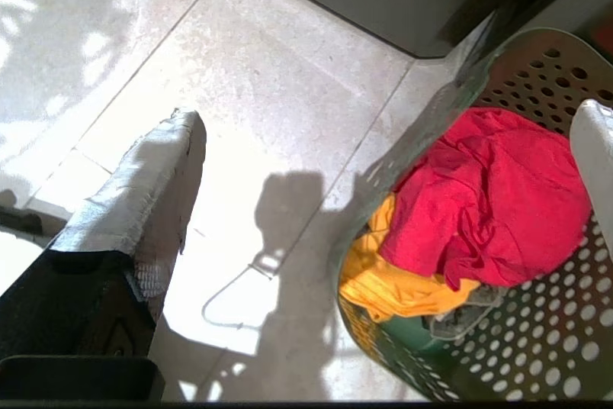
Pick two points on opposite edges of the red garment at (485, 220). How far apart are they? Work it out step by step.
Physical span ≈ 22.3 cm
Endpoints: (463, 277), (526, 119)
Span in the image = sqrt((526 - 463)^2 + (277 - 119)^2) = 170 px
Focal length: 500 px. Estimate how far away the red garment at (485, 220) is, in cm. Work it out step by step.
Distance from the camera = focal length * physical span / span in the image = 500 * 22.3 / 170 = 65.6 cm
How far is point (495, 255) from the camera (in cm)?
60.0
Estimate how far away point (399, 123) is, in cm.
77.8
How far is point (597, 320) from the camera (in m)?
0.511
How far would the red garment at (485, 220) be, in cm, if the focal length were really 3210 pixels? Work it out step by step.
Distance from the camera = focal length * physical span / span in the image = 3210 * 22.3 / 170 = 421.1 cm
